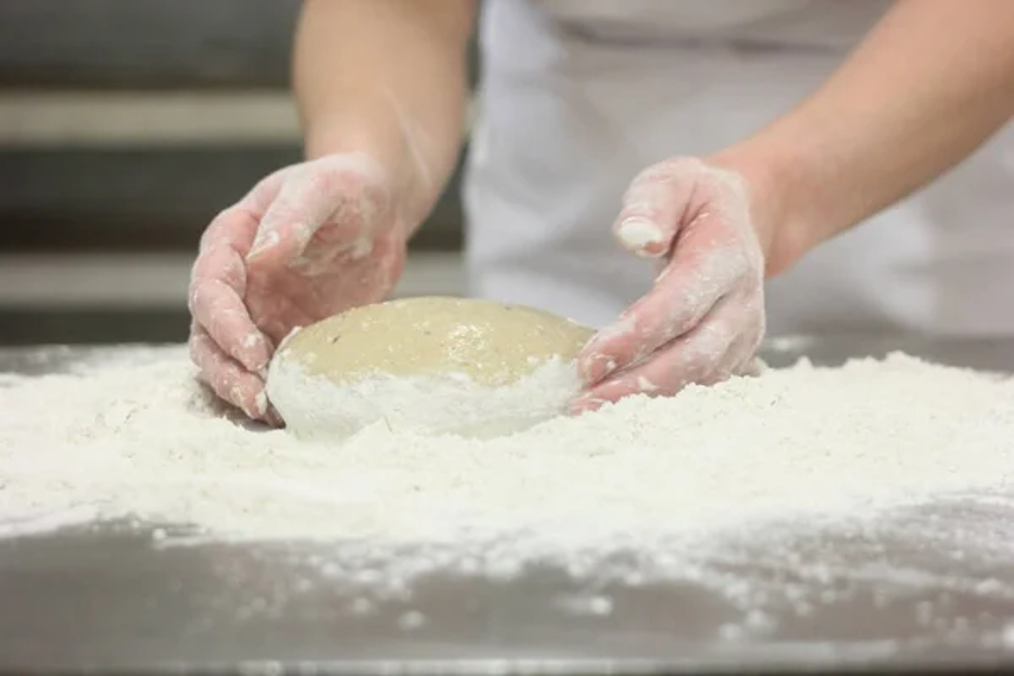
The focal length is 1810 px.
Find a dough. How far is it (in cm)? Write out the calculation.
Position in the image: (426, 369)
Endpoints: (267, 379), (575, 355)
Apparent size = √((575 − 267)² + (379 − 355)²) = 309 px
Real size ≈ 15.5 cm
Depth = focal length × real size ÷ apparent size = 1810 × 15.5 ÷ 309 = 90.8 cm
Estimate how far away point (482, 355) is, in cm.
90.9
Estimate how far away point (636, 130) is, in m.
1.267
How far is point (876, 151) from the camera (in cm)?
107.6
